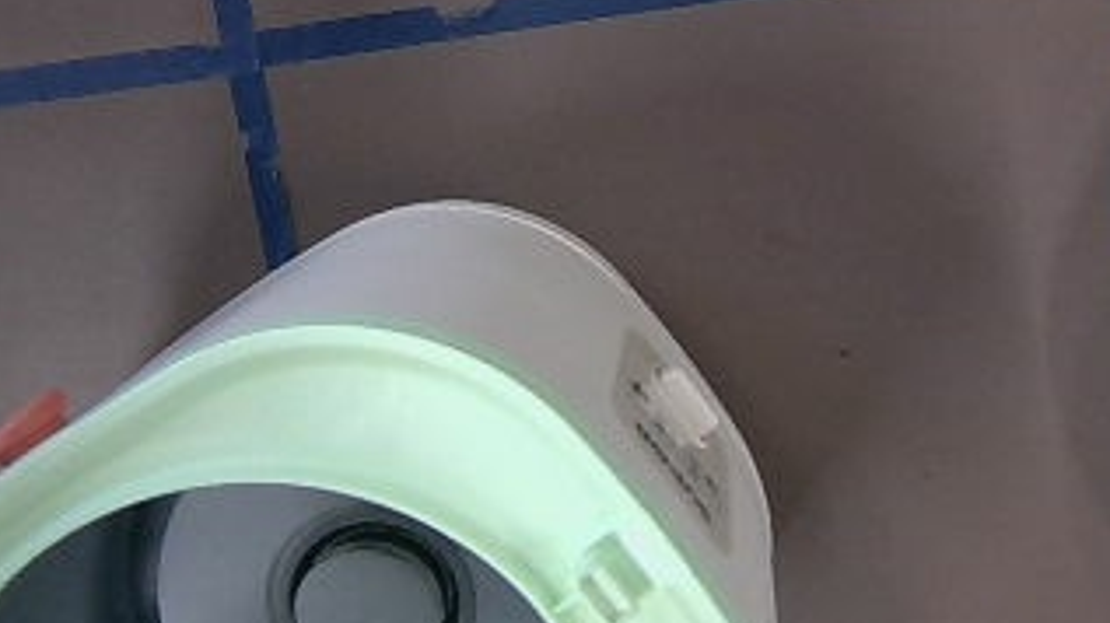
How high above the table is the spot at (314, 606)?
69 mm
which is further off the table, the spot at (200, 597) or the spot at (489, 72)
the spot at (200, 597)
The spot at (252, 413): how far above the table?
168 mm
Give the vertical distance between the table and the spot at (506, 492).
164 mm
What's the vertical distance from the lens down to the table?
439 mm
